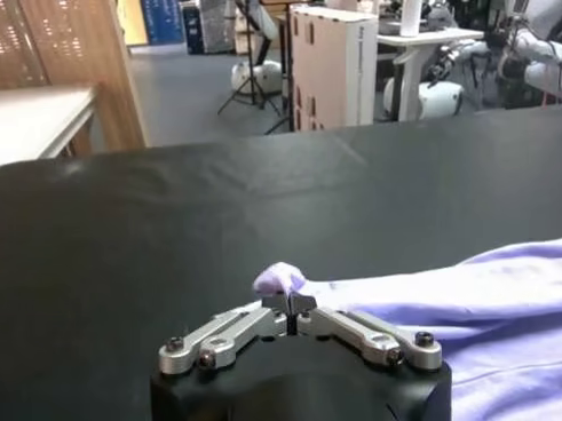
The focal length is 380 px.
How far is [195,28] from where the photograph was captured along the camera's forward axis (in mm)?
5892

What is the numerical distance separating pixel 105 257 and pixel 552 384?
1.219 feet

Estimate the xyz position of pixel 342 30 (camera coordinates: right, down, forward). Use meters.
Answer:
(0.201, -0.586, 1.239)

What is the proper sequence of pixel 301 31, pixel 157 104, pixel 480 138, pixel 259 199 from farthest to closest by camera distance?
pixel 157 104 → pixel 301 31 → pixel 480 138 → pixel 259 199

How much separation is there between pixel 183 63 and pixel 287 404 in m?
5.873

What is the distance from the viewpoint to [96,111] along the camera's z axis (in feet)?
3.476

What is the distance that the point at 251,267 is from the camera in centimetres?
34.4

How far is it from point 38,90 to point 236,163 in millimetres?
774

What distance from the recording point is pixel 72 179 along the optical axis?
0.516 m

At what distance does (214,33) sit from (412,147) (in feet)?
19.356

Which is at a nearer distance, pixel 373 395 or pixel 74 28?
pixel 373 395

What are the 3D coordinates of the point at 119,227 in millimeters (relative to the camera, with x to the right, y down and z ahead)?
(-177, 18, 408)

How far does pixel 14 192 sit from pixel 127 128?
23.77 inches

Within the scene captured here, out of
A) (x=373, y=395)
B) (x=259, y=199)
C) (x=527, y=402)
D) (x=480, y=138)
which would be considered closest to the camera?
(x=373, y=395)

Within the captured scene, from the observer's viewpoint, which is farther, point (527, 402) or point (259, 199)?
point (259, 199)

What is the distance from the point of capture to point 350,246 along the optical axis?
0.365 m

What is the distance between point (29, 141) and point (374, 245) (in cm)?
63.8

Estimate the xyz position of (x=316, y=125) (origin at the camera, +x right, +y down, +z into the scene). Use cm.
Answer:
(15.7, -37.7, 168.8)

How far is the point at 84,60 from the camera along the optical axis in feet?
3.436

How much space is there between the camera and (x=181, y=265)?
0.350m

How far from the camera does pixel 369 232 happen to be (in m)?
0.382

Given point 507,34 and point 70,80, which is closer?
point 70,80

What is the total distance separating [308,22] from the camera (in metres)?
1.541
